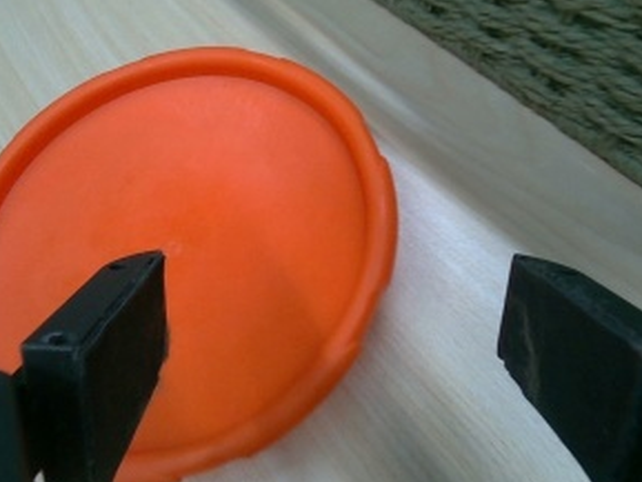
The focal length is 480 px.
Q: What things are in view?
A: A round orange plate or lid, two black gripper fingers, a pale wood-look surface and a green textured material.
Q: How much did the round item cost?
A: Can't tell from the photo
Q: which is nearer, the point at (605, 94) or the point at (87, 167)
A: I'd say the point at (605, 94).
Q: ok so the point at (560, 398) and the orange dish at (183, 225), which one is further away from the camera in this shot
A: I think the orange dish at (183, 225).
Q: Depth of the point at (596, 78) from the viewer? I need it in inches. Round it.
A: Looks like 6 inches.
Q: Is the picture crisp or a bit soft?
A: A bit soft and grainy
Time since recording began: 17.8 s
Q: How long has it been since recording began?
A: 17.8 s
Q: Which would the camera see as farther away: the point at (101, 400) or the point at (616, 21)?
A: The point at (616, 21).
